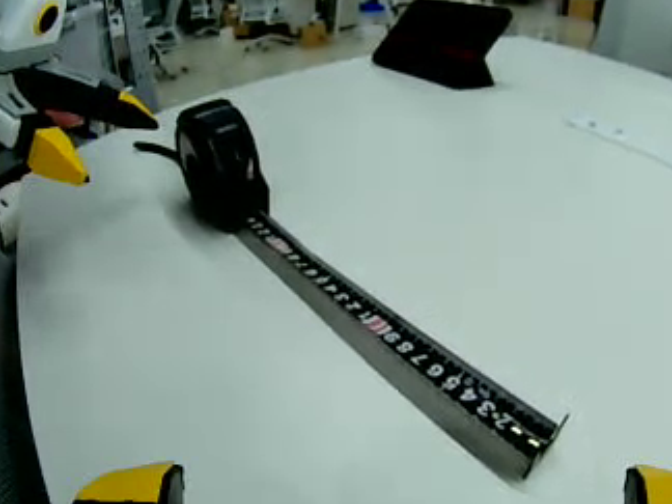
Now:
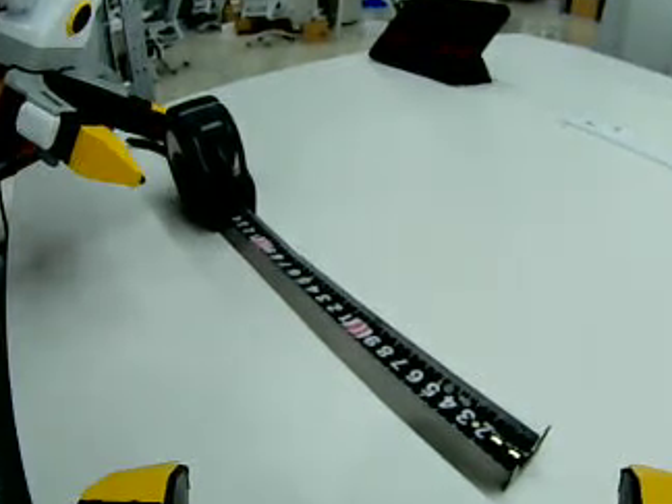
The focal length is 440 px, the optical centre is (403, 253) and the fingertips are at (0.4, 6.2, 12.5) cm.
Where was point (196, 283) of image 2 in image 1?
[207, 282]
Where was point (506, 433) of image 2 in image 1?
[525, 423]
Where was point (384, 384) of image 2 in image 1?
[405, 379]
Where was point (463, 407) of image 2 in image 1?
[483, 399]
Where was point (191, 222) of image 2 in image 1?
[205, 224]
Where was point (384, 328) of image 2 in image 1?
[404, 325]
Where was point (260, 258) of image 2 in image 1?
[275, 258]
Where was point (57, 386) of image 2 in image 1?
[69, 387]
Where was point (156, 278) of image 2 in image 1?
[167, 278]
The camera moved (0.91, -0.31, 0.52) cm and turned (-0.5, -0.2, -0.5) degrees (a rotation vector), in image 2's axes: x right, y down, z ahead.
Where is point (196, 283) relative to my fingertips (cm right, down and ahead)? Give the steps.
Same point in image 1: (207, 282)
Lens distortion: too large to triangulate
Depth ≈ 24.8 cm
Right of the camera ≈ -12.7 cm
Down from the camera ≈ 1.8 cm
From the fingertips = (right, down, depth) − fingertips = (-12.7, 1.8, 24.8) − (0.4, 6.2, 12.5) = (-13.1, -4.4, 12.3) cm
Between the fingers? no
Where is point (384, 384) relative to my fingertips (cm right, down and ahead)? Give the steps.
Same point in image 1: (405, 379)
Lens distortion: small
Without the rotation = (405, 379) rotated by (0.5, 0.2, 0.5) degrees = (405, 375)
Shift in x = 405 − 384 = 21 px
Pixels from centre = 405 − 403 = 2 px
Depth = (focal length × move right − pixels from centre × move ahead) ÷ shift = (440 × 0.91 − 2 × 0.52) ÷ 21 = (400.4 − 1.04) ÷ 21 = 399.36 ÷ 21 = 19.0 cm
Right of the camera ≈ -0.8 cm
Down from the camera ≈ 5.9 cm
From the fingertips = (right, down, depth) − fingertips = (-0.8, 5.9, 19.0) − (0.4, 6.2, 12.5) = (-1.2, -0.3, 6.5) cm
Between the fingers? no
